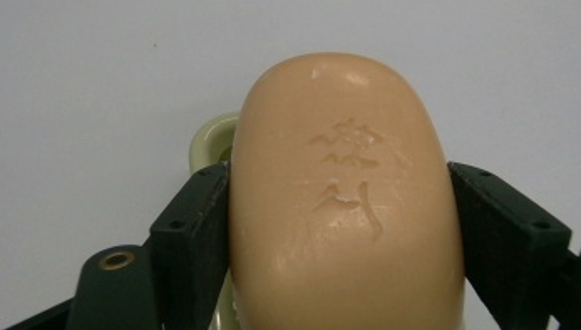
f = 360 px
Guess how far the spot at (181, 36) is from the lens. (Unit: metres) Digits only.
0.231
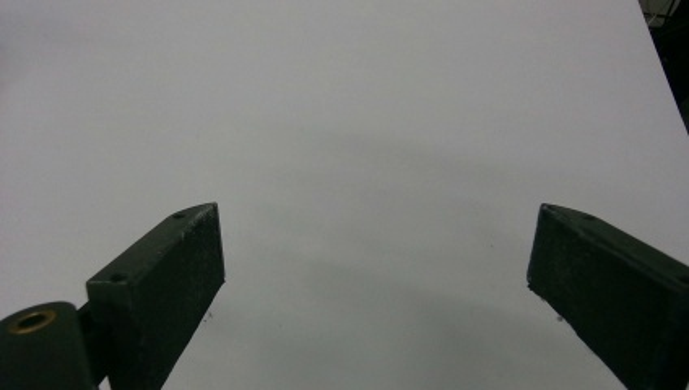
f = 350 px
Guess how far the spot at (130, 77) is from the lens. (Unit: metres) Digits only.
0.194
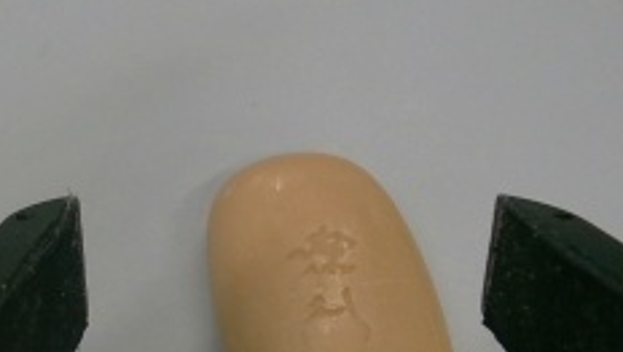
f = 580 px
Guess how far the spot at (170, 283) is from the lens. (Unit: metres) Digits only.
0.165
